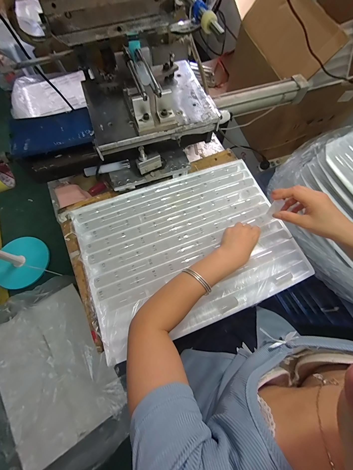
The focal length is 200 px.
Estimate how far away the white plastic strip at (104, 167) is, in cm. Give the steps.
Edges: (84, 173), (129, 164)
True size ≈ 11.3 cm
Size in pixels = √((129 − 84)² + (173 − 164)²) = 46 px
Distance = focal length × true size / size in pixels = 200 × 11.3 / 46 = 49.1 cm
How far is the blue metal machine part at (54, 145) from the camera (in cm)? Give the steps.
Edges: (10, 151), (93, 139)
True size ≈ 19.0 cm
Size in pixels = √((93 − 10)² + (151 − 139)²) = 84 px
Distance = focal length × true size / size in pixels = 200 × 19.0 / 84 = 45.2 cm
